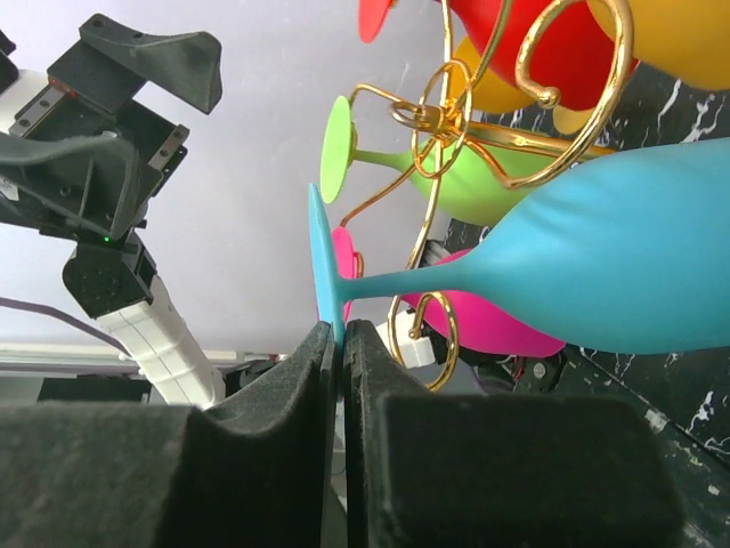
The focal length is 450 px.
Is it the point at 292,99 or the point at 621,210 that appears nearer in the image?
the point at 621,210

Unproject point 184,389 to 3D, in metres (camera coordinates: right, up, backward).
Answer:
(-0.201, -0.123, -0.494)

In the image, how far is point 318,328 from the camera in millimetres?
132

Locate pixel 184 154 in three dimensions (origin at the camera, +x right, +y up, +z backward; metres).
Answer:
(-0.142, 0.096, -0.348)

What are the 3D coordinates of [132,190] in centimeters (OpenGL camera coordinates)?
(-14.0, 5.3, -26.9)

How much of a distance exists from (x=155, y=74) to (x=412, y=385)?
1.086ft

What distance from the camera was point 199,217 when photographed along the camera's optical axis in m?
0.743

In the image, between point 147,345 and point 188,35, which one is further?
point 147,345

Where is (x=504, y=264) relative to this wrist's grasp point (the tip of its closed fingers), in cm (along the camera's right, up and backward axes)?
(5.7, 2.2, -0.8)

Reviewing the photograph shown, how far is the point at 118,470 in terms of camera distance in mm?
30

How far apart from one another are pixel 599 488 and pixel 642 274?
0.130m

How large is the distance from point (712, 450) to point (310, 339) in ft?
1.392

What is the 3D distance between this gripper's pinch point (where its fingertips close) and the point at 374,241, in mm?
707

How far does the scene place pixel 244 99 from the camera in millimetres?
689

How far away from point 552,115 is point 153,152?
0.504 metres

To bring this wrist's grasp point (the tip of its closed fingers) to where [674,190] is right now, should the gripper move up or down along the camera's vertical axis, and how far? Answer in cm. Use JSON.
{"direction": "up", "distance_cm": 4.5}

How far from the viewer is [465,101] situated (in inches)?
8.28

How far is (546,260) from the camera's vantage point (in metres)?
0.150

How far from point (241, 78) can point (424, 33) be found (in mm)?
302

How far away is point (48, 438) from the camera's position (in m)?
0.031

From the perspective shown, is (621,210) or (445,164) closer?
(621,210)

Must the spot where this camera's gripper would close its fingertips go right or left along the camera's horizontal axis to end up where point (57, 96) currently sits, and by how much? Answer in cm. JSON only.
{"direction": "left", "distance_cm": 20.8}

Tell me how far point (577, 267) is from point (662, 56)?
0.141 metres

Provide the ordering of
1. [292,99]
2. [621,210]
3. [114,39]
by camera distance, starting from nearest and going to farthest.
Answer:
[621,210], [114,39], [292,99]

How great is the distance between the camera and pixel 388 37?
0.707 metres

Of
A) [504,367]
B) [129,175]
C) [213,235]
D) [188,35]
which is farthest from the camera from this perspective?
[213,235]

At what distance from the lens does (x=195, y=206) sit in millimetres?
735
